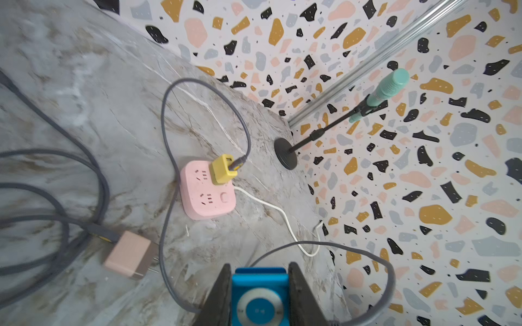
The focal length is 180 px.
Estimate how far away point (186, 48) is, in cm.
47.7
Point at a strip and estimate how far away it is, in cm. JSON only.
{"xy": [208, 197], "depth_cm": 31.9}
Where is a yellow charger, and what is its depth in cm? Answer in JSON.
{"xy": [223, 169], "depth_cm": 31.7}
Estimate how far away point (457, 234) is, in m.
0.464
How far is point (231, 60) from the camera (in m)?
0.531
